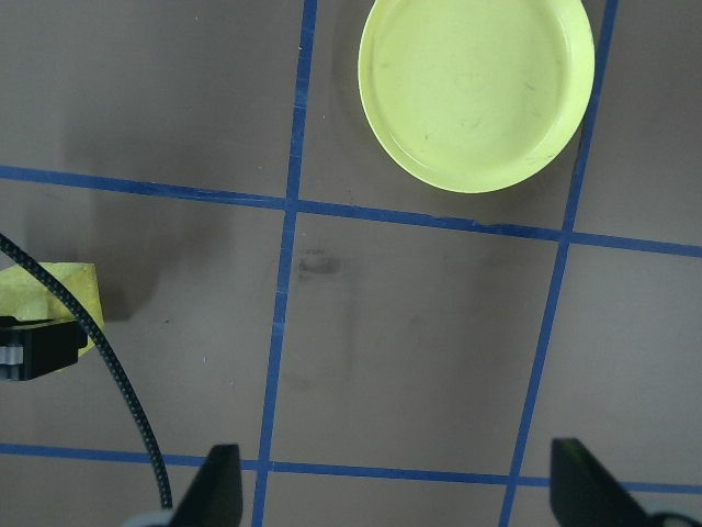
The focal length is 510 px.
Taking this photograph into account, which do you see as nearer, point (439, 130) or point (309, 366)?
point (439, 130)

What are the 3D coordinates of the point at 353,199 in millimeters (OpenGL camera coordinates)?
(-1, 52, -416)

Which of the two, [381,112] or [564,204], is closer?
[381,112]

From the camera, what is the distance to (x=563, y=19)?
39.0 centimetres

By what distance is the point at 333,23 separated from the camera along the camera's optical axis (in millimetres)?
386

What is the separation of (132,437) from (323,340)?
189mm

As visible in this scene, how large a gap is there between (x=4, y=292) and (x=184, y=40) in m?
0.218

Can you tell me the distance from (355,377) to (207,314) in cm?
14.0

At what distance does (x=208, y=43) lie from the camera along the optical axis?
382 mm

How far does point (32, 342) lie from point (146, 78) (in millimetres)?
208

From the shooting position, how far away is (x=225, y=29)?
1.250 feet

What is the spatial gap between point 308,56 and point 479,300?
246 mm

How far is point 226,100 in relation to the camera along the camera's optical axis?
0.392m

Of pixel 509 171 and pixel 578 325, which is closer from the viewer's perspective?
pixel 509 171

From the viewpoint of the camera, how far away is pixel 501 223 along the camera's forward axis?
0.431 m

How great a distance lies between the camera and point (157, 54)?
0.381 metres

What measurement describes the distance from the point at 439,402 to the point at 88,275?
31.3 cm

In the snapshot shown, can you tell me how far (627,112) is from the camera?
0.420 meters

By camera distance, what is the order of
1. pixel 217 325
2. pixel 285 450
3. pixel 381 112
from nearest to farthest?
1. pixel 381 112
2. pixel 217 325
3. pixel 285 450

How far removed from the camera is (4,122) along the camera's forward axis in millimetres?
382

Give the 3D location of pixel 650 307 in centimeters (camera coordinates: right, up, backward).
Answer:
(26.9, -4.1, -46.0)

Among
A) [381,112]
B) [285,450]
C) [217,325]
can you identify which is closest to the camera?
[381,112]

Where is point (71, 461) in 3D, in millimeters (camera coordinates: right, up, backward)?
(-250, -175, -446)
